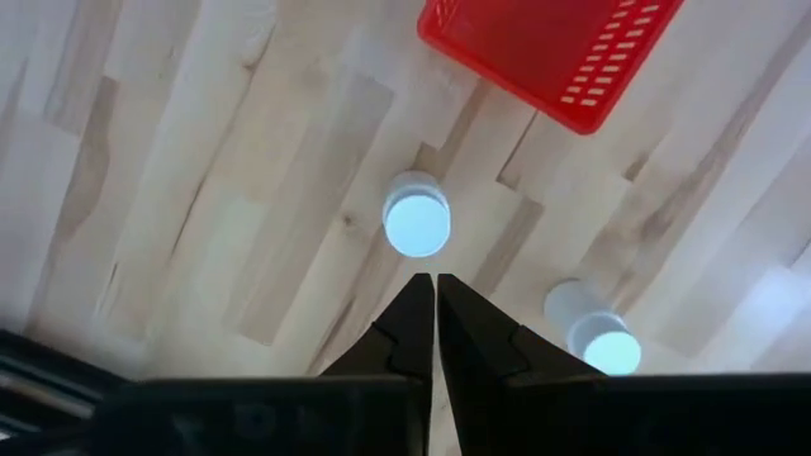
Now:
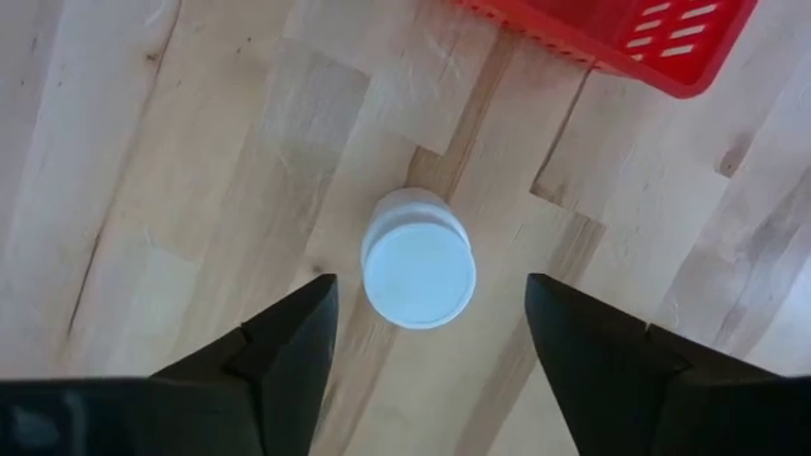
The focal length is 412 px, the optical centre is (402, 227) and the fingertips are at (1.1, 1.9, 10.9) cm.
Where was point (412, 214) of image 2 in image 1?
[415, 189]
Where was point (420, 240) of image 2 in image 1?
[420, 206]
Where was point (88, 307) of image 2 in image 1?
[187, 233]
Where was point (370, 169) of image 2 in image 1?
[390, 155]
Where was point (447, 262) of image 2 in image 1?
[435, 220]
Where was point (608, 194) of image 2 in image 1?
[547, 186]
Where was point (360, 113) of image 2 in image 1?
[386, 117]
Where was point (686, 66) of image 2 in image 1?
[589, 115]
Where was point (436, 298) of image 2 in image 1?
[427, 239]
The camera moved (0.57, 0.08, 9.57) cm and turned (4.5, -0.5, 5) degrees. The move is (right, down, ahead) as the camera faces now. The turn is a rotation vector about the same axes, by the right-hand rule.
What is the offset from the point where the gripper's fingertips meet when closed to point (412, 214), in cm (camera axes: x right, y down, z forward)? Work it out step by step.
Match in image 1: (415, 189)
Lens distortion: small
Without the rotation = (415, 189) rotated by (-4.5, 0.5, -5) degrees = (417, 220)
Parallax in y = 220 − 214 = 6 px, too small to triangulate
Depth by eye ≈ 14.1 cm
Right of the camera = (x − centre x) × depth ÷ focal length = (412 − 402) × 14.1 ÷ 412 = 0.3 cm
Down from the camera = (y − centre y) × depth ÷ focal length = (214 − 227) × 14.1 ÷ 412 = -0.4 cm
Offset = (right, down, depth) − fingertips = (0.3, -0.4, 14.1) − (1.1, 1.9, 10.9) = (-0.8, -2.3, 3.2) cm
If I closed now, would that point be between the fingertips? no
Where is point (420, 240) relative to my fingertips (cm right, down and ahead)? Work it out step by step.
Match in image 1: (420, 206)
Lens distortion: small
Without the rotation = (420, 206) rotated by (-4.5, 0.5, -5) degrees = (423, 237)
Parallax in x = 423 − 420 = 3 px, too small to triangulate
Depth by eye ≈ 13.0 cm
Right of the camera = (x − centre x) × depth ÷ focal length = (420 − 402) × 13.0 ÷ 412 = 0.6 cm
Down from the camera = (y − centre y) × depth ÷ focal length = (240 − 227) × 13.0 ÷ 412 = 0.4 cm
Offset = (right, down, depth) − fingertips = (0.6, 0.4, 13.0) − (1.1, 1.9, 10.9) = (-0.5, -1.5, 2.1) cm
If I closed now, would that point be between the fingertips? no
